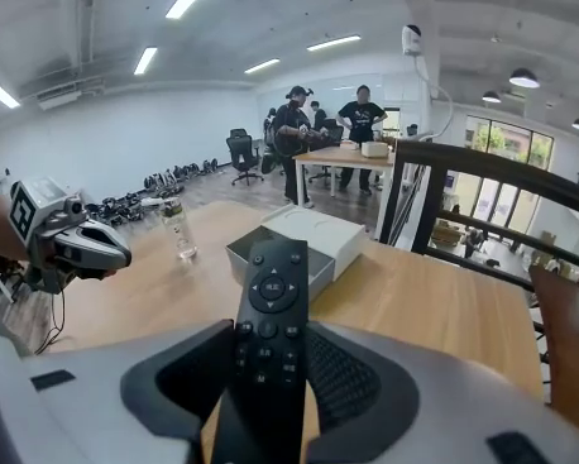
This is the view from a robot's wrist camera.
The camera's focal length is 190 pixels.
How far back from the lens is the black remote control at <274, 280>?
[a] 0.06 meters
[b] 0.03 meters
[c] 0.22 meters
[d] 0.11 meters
d
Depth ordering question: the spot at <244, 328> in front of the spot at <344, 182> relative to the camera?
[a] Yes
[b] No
a
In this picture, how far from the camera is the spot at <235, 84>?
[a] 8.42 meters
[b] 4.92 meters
b
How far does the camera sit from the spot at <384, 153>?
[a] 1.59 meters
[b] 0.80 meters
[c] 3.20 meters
a
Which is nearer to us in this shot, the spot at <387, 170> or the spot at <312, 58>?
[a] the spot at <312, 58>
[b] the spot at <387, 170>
b
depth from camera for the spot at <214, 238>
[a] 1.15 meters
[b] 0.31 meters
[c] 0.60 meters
c
